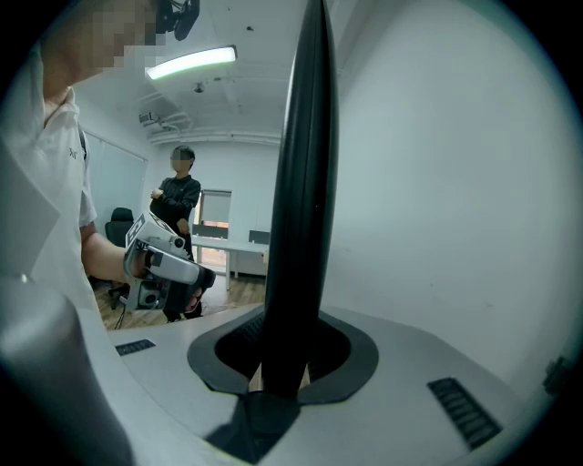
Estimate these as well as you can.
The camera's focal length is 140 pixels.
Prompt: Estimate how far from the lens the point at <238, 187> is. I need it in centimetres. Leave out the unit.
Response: 259.1

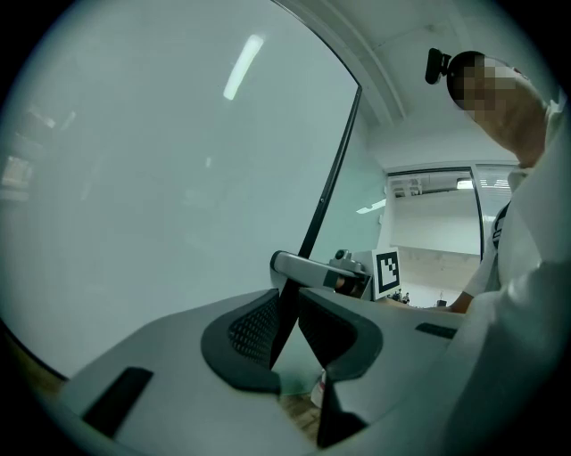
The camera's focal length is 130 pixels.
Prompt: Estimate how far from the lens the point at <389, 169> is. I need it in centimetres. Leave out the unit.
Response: 114.9

